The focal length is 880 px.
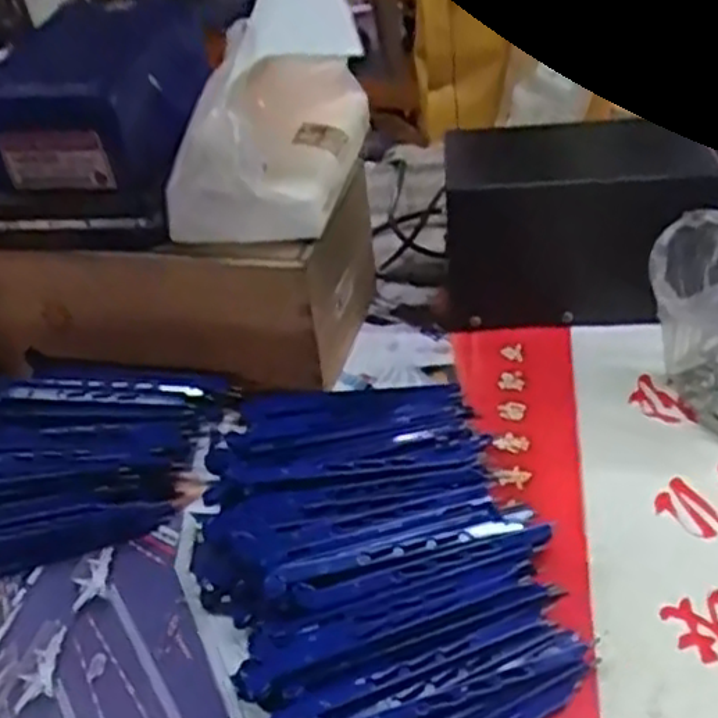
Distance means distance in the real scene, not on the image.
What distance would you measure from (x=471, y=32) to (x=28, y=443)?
23.20 inches

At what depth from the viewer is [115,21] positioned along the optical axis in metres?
0.53

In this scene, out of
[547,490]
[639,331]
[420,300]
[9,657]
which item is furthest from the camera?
[420,300]

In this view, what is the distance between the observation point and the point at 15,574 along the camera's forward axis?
443 millimetres

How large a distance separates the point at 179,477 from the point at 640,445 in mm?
255

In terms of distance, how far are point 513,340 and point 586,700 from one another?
0.26 meters

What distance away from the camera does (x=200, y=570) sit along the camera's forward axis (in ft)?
1.43

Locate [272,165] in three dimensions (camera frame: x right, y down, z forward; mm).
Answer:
(-49, -109, 506)

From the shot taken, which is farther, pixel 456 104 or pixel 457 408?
pixel 456 104

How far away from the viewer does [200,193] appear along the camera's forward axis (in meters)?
0.48

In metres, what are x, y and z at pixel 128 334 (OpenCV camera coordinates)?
(-0.141, -0.015, 0.540)

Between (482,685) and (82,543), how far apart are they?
222 mm

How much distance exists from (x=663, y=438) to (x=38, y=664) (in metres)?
0.34

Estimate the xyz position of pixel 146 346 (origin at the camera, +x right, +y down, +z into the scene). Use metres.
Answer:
(-0.130, -0.007, 0.541)

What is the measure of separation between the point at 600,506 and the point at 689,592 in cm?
6.6

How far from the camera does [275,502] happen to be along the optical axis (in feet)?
1.38

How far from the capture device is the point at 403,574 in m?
0.39

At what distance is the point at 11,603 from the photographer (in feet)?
1.43

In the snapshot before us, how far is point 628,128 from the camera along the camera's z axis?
62.7 centimetres

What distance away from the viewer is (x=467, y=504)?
421 millimetres

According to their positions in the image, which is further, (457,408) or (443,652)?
(457,408)

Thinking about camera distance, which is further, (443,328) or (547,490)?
(443,328)

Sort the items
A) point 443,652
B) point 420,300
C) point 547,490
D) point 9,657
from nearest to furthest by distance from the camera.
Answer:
point 443,652
point 9,657
point 547,490
point 420,300
